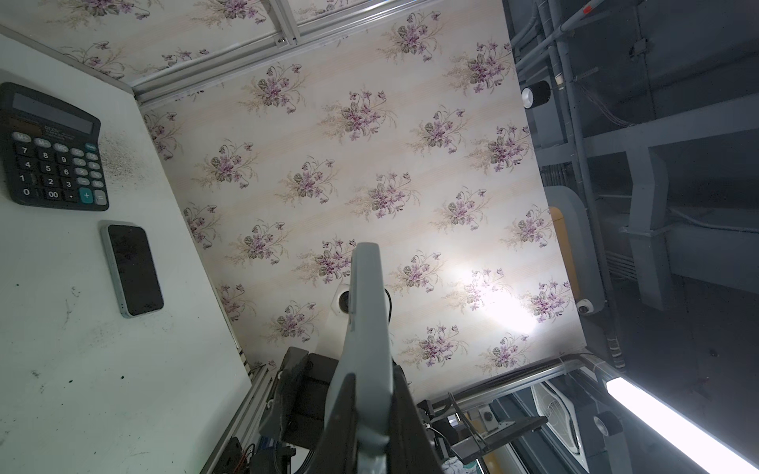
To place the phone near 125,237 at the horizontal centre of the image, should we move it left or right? Right.
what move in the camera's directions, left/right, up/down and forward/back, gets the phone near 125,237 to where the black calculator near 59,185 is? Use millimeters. Left 18 millimetres / up 71 millimetres / back 80 millimetres.
